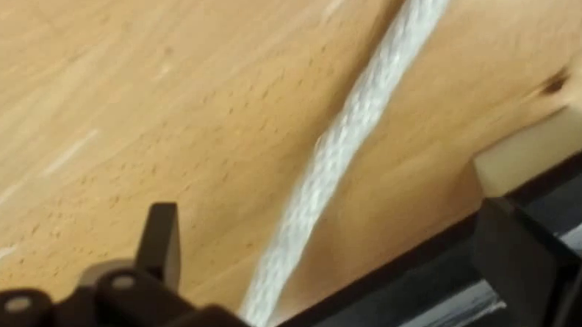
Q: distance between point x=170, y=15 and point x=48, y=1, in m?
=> approx. 0.049m
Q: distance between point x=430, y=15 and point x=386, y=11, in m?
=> approx. 0.019m
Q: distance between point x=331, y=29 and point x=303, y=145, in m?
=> approx. 0.055m
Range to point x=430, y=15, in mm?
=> approx. 242mm
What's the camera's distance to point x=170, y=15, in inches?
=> approx. 9.0in
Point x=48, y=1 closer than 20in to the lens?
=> yes
